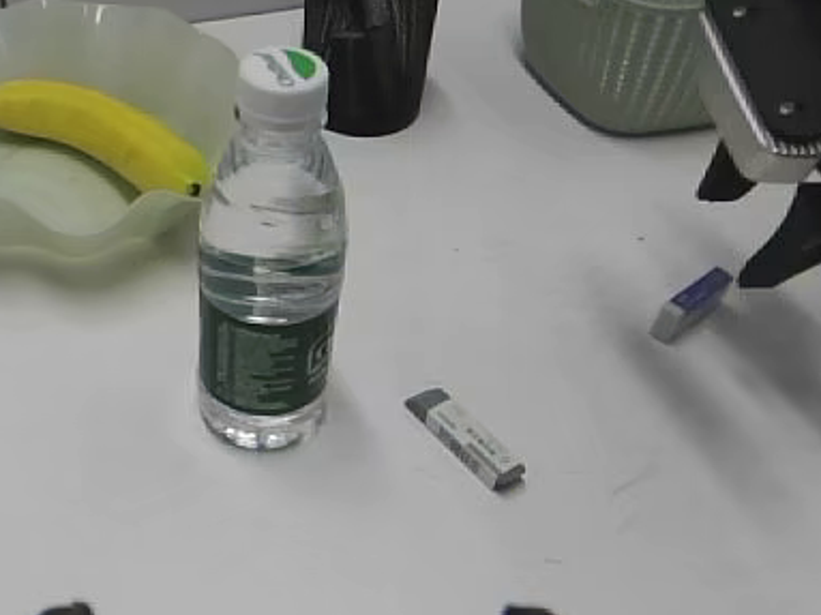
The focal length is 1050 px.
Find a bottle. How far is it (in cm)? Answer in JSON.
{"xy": [271, 279], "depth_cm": 39.8}
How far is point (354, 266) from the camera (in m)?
0.560
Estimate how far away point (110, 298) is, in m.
0.530
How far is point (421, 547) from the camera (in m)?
0.438
